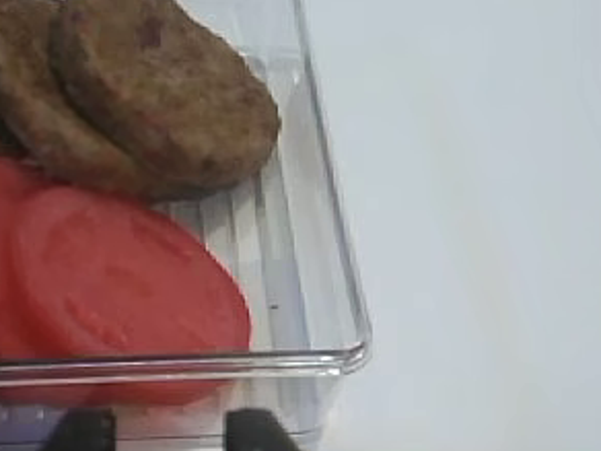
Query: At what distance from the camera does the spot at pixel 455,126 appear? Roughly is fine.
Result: roughly 40 cm
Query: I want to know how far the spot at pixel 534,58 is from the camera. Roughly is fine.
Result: roughly 43 cm
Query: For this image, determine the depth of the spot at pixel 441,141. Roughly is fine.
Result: roughly 40 cm
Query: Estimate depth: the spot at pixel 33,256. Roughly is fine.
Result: roughly 29 cm
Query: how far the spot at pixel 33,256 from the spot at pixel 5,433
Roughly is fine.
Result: roughly 5 cm
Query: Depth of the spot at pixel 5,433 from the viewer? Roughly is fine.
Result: roughly 29 cm
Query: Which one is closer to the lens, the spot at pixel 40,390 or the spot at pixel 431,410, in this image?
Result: the spot at pixel 40,390
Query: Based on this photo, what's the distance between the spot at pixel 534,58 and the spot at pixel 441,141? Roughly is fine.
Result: roughly 7 cm
